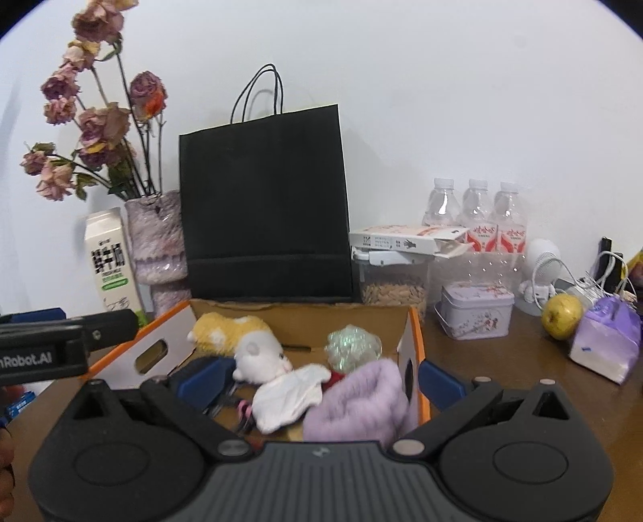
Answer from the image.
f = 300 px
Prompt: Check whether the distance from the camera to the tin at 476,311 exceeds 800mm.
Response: No.

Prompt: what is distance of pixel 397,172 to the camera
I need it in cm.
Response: 45.8cm.

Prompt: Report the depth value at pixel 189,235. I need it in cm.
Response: 42.1cm.

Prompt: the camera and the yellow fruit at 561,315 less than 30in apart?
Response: Yes.

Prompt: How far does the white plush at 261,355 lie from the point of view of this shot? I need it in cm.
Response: 30.6cm.

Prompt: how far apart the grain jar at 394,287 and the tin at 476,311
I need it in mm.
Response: 124mm.

